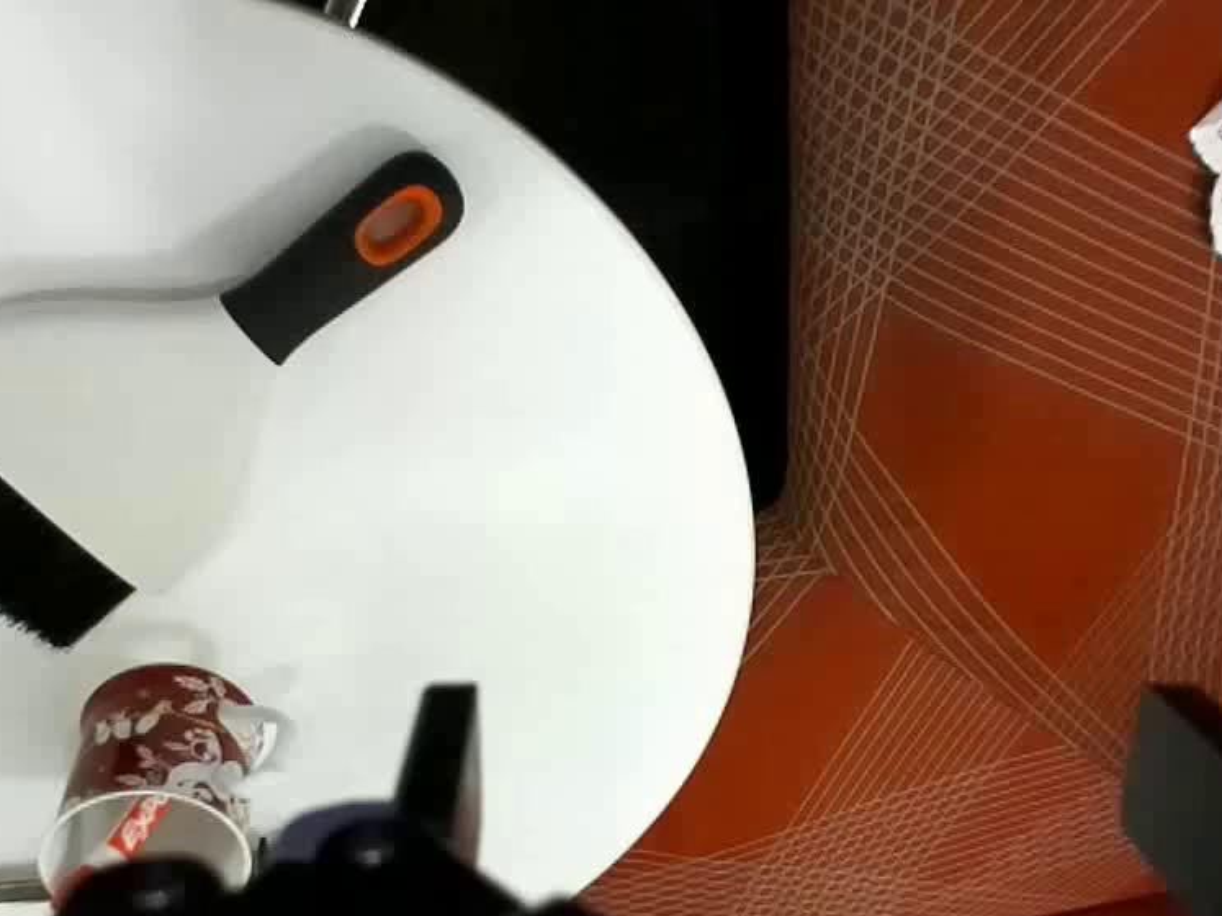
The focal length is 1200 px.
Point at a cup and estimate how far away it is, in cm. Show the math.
Location: (175, 733)
Opposite edges: (71, 769), (250, 817)
Apparent span = √((250 - 71)² + (817 - 769)²) = 185 px
True span ≈ 8.7 cm
Distance from the camera = focal length × true span / apparent span = 1200 × 8.7 / 185 = 56.4 cm
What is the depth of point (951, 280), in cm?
83.7
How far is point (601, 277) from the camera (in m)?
0.511
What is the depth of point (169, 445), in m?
0.522
